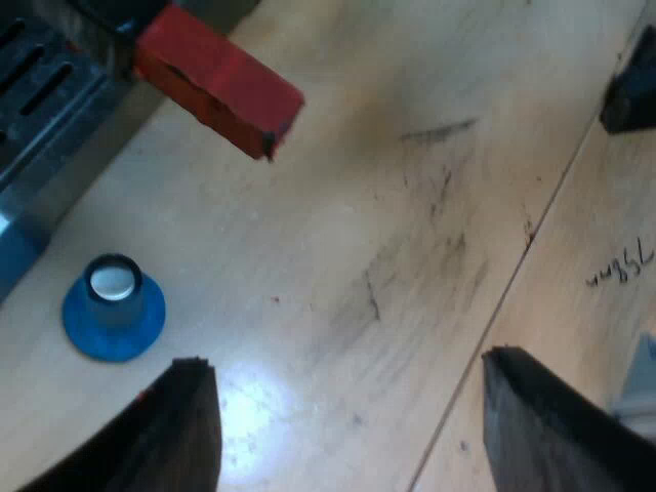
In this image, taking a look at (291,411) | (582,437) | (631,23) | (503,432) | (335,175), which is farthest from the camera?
(631,23)

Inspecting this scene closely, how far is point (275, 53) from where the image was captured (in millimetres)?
421

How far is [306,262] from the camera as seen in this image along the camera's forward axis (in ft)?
1.255

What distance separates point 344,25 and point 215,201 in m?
0.170

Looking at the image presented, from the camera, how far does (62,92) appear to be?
1.017ft

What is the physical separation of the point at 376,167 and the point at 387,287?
8.4cm

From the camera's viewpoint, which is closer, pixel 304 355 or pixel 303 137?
pixel 304 355

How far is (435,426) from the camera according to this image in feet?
1.228

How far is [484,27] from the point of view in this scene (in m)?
0.486

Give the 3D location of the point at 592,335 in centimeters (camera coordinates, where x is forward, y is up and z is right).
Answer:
(42.9, -5.1, 17.6)

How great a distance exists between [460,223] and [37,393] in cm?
27.5

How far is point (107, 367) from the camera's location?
33.0 centimetres

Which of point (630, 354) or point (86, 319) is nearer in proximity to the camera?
point (86, 319)

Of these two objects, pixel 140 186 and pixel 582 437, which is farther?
pixel 140 186

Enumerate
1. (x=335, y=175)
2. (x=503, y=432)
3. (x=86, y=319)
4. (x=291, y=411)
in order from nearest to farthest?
(x=503, y=432) < (x=86, y=319) < (x=291, y=411) < (x=335, y=175)

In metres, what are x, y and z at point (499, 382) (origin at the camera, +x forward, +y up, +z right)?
(0.109, -0.021, 0.028)

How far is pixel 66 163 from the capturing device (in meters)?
0.305

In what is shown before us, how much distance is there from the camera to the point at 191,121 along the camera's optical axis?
388mm

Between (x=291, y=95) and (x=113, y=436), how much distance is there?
12.6 cm

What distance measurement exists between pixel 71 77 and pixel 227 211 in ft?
0.363

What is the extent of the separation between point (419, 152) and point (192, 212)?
16.3 cm

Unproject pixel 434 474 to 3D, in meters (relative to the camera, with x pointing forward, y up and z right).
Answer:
(0.365, -0.124, 0.057)

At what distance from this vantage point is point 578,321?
0.428m
